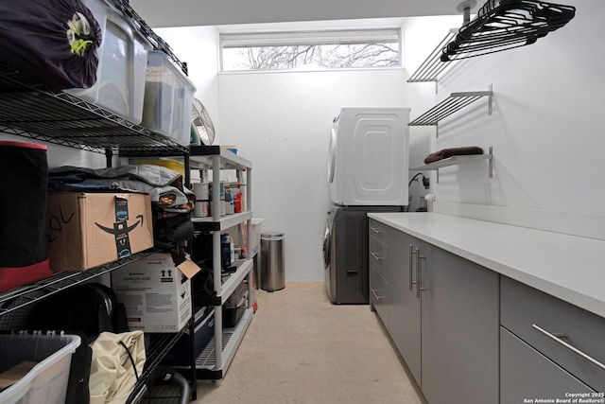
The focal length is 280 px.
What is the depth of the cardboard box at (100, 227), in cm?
77.2
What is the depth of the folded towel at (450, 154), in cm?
177.1
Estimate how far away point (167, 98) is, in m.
1.076
